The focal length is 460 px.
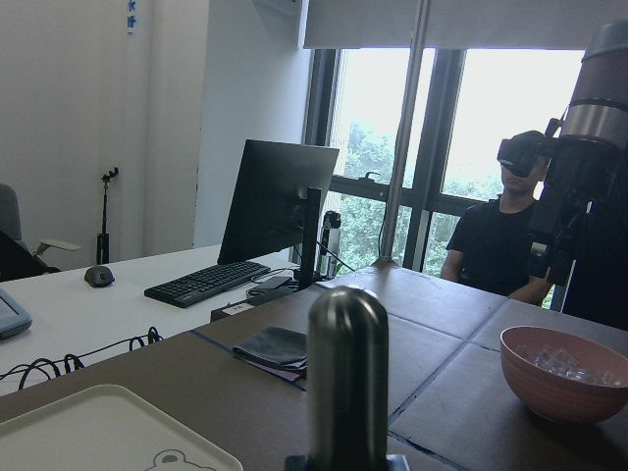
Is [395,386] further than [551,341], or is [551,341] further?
[551,341]

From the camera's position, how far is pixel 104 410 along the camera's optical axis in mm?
588

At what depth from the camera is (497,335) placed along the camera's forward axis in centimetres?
99.9

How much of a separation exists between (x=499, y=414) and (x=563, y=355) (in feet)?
0.577

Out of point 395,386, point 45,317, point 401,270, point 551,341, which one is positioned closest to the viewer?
point 395,386

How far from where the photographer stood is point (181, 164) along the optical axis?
240.0cm

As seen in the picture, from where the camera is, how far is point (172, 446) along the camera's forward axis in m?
0.538

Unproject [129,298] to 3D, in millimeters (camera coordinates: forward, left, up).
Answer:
(1195, 485, -159)

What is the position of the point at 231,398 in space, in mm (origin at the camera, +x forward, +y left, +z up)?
(652, 119, -229)

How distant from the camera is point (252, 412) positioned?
627 millimetres

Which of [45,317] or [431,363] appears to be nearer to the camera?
[431,363]

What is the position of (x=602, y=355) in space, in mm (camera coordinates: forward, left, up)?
(743, -471, -192)

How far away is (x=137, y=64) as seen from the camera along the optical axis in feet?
7.816

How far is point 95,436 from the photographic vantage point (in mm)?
540

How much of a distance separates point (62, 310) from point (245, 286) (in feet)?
1.628

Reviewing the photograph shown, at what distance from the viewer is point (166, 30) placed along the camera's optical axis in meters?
2.313

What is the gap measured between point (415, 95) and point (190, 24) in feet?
4.638

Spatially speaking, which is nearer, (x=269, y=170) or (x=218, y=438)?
(x=218, y=438)

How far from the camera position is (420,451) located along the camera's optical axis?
23.12 inches

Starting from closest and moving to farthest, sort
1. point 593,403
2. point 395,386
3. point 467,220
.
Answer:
point 593,403, point 395,386, point 467,220

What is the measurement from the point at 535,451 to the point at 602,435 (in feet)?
0.452

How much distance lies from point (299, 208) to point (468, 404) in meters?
0.777

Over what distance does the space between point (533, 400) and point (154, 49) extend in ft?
7.866
